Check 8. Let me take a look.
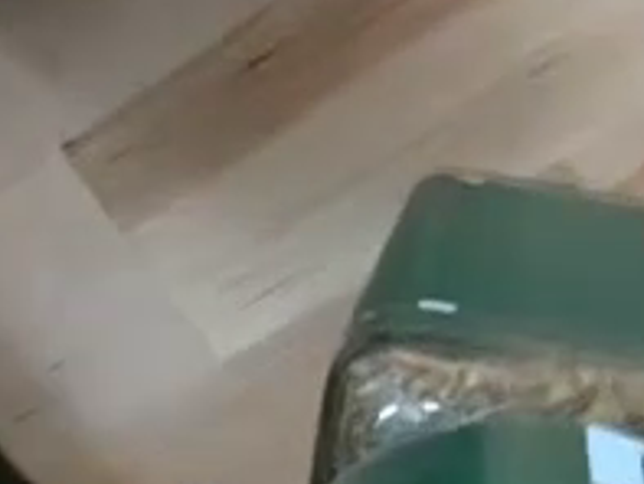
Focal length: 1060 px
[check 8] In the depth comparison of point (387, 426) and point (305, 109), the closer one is point (387, 426).
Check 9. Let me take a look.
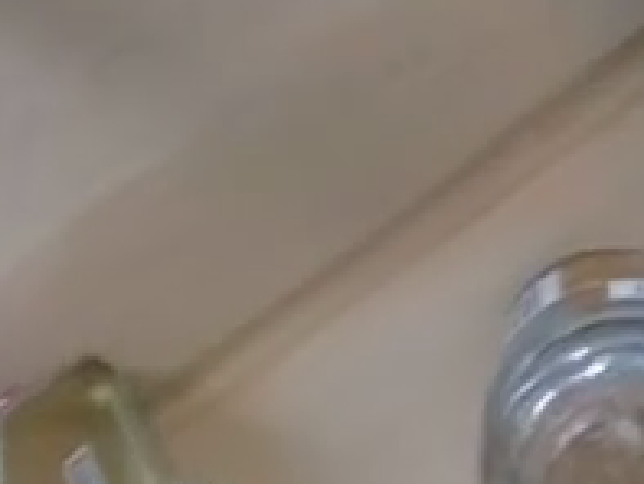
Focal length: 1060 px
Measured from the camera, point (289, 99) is 176 millimetres away.
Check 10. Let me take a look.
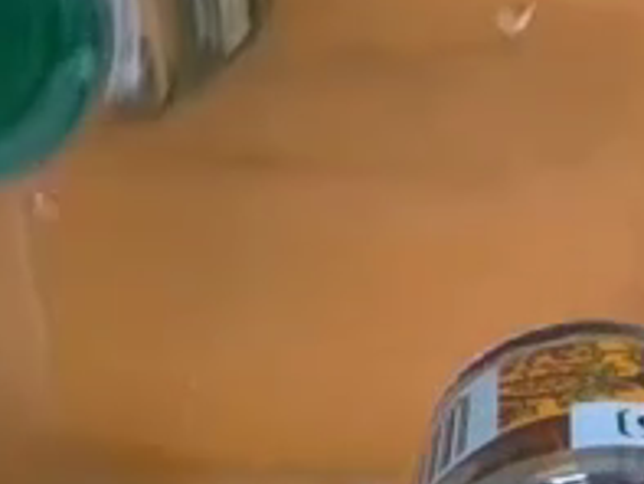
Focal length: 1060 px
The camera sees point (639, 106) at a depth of 229 millimetres.
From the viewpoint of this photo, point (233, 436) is 278 millimetres away.
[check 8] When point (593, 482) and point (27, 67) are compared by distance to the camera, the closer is point (593, 482).
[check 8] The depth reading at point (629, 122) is 161 millimetres.
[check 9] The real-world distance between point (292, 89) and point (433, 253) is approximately 35 millimetres.
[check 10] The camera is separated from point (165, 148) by 253 millimetres.
